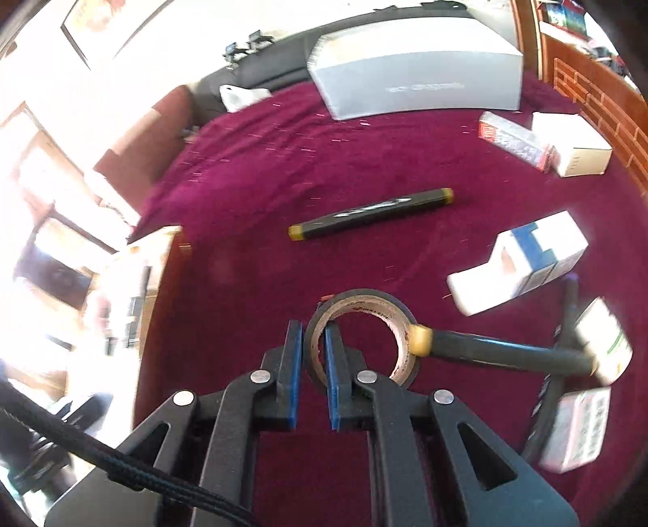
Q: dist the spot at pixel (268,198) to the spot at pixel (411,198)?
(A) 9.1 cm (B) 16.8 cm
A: B
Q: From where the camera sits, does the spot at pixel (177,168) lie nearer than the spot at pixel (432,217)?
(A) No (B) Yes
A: A
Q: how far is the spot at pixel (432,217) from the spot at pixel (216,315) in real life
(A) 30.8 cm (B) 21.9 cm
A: B
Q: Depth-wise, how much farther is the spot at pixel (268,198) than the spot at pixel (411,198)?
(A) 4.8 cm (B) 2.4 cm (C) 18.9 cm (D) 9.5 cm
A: D
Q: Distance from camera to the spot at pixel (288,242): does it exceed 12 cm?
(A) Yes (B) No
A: A
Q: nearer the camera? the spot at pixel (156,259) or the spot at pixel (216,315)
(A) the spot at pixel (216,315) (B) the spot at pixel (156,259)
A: A
